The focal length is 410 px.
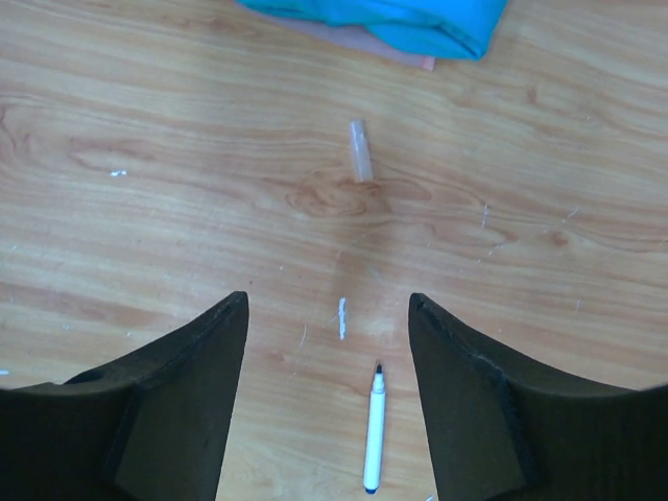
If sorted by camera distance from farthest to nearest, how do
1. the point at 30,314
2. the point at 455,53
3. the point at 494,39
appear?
the point at 30,314 > the point at 494,39 > the point at 455,53

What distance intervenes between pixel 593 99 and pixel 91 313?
319mm

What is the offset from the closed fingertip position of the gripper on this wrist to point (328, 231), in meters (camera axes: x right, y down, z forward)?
(0.005, -0.029, 0.089)

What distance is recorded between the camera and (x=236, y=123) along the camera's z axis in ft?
0.746

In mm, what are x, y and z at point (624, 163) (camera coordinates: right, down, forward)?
(167, -48, 229)

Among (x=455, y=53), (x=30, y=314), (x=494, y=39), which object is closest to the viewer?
(x=455, y=53)

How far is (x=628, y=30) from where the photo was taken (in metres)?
0.216

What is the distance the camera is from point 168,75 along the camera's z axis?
0.223 metres

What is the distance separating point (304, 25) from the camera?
0.214 metres

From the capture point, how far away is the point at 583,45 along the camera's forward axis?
0.218 m

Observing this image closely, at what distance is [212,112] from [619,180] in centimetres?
23.5

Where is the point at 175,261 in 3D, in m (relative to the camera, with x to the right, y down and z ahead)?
(-0.093, 0.008, 0.242)

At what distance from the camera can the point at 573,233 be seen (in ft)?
0.775

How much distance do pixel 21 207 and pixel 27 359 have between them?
0.318 ft

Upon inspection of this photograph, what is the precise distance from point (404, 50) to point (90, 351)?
0.255m

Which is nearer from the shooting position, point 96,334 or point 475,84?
point 475,84

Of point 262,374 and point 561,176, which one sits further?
point 262,374

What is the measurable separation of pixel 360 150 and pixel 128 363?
0.174 metres

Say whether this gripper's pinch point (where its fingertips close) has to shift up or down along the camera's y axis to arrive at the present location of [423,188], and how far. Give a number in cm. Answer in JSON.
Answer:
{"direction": "up", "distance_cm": 5.4}

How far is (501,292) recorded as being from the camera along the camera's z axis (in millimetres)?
243

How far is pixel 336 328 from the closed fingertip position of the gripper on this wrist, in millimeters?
104

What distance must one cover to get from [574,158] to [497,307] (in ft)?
0.316

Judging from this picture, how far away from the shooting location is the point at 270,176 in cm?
23.3

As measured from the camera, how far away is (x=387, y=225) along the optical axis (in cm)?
23.7

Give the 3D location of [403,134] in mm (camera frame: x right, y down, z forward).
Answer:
(41, -64, 227)

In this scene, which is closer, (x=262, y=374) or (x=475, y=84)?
(x=475, y=84)

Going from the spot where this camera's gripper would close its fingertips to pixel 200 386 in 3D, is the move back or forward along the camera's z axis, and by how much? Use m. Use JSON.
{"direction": "back", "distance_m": 0.054}
